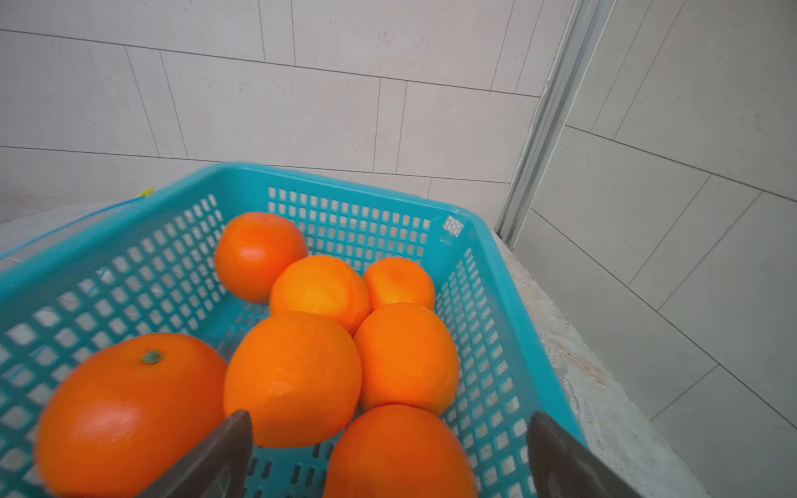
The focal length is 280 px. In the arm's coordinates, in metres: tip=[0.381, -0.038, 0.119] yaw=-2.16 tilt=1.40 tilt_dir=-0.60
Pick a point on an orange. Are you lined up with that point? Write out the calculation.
Orange: pixel (294, 377)
Where the gripper would land if lowered vertically: (383, 469)
Error right in the image ≈ -0.046 m
Error up in the image ≈ 0.032 m
Image right, in the arm's axes = (cos(yaw), sin(yaw)) = (cos(-2.16), sin(-2.16)) = (-0.556, -0.831)
Image up, in the arm's axes = (-sin(yaw), cos(yaw)) = (0.831, -0.556)
Move = error right * image right + error up * image up = -0.046 * (-0.556, -0.831) + 0.032 * (0.831, -0.556) = (0.052, 0.020) m
Target = tip + move = (0.381, -0.038) + (0.052, 0.020) = (0.433, -0.018) m
Length of the move = sqrt(0.052^2 + 0.020^2) = 0.056 m
Lined up (within 0.02 m)? 0.056 >= 0.02, so no
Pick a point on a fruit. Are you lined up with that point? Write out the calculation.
Fruit: pixel (261, 242)
Where the gripper would land if lowered vertically: (383, 469)
Error right in the image ≈ -0.101 m
Error up in the image ≈ 0.136 m
Image right, in the arm's axes = (cos(yaw), sin(yaw)) = (cos(-2.16), sin(-2.16)) = (-0.556, -0.831)
Image up, in the arm's axes = (-sin(yaw), cos(yaw)) = (0.831, -0.556)
Move = error right * image right + error up * image up = -0.101 * (-0.556, -0.831) + 0.136 * (0.831, -0.556) = (0.169, 0.008) m
Target = tip + move = (0.381, -0.038) + (0.169, 0.008) = (0.550, -0.030) m
Length of the move = sqrt(0.169^2 + 0.008^2) = 0.169 m
Lined up (within 0.02 m)? 0.169 >= 0.02, so no
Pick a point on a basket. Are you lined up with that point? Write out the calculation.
Basket: pixel (125, 281)
Where the gripper would land if lowered vertically: (383, 469)
Error right in the image ≈ -0.171 m
Error up in the image ≈ 0.089 m
Image right, in the arm's axes = (cos(yaw), sin(yaw)) = (cos(-2.16), sin(-2.16)) = (-0.556, -0.831)
Image up, in the arm's axes = (-sin(yaw), cos(yaw)) = (0.831, -0.556)
Move = error right * image right + error up * image up = -0.171 * (-0.556, -0.831) + 0.089 * (0.831, -0.556) = (0.169, 0.093) m
Target = tip + move = (0.381, -0.038) + (0.169, 0.093) = (0.550, 0.055) m
Length of the move = sqrt(0.169^2 + 0.093^2) = 0.193 m
Lined up (within 0.02 m)? 0.193 >= 0.02, so no
